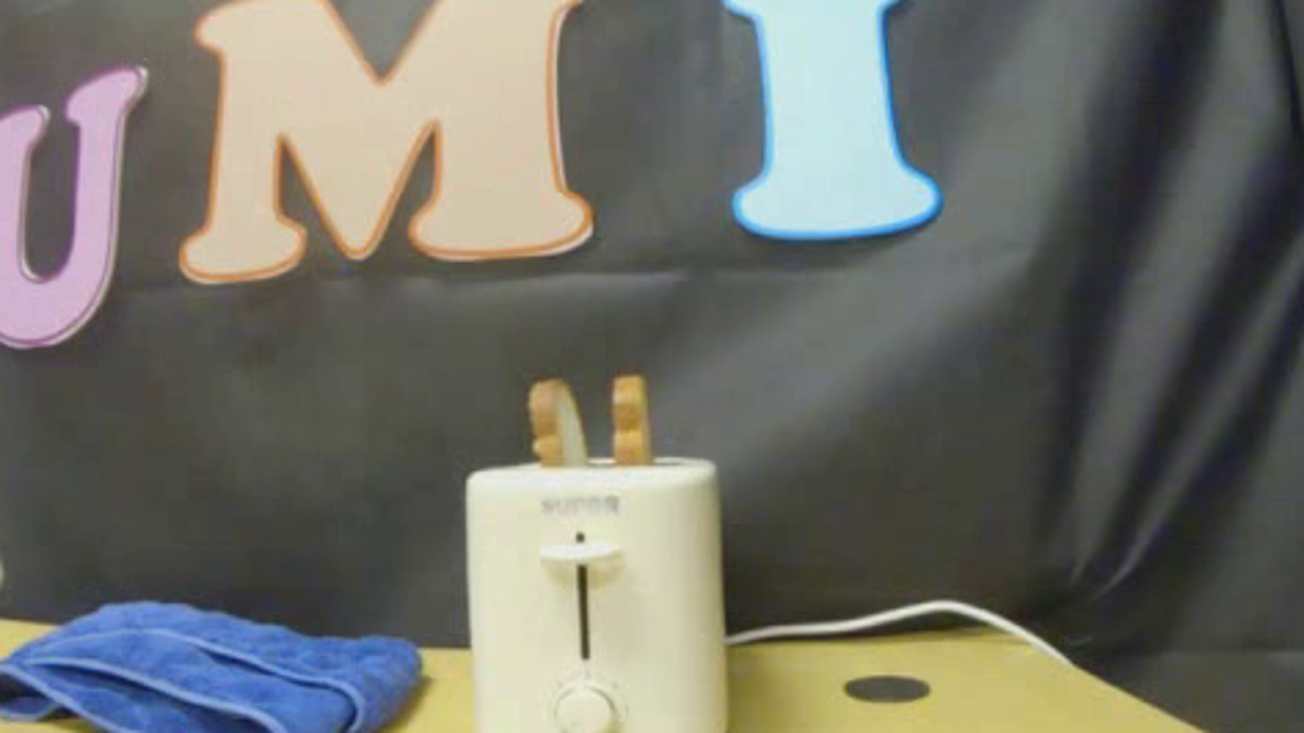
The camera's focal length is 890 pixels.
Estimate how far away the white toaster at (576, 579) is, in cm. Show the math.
Actual size ~ 13.3 cm
Edge pixels: (466, 586), (722, 570)
Size in pixels = sqrt((722 - 466)**2 + (586 - 570)**2) = 256 px
Distance from the camera = focal length * actual size / size in pixels = 890 * 13.3 / 256 = 46.2 cm
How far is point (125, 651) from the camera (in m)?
0.440
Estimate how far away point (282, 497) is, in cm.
72.6
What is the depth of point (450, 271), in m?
0.747
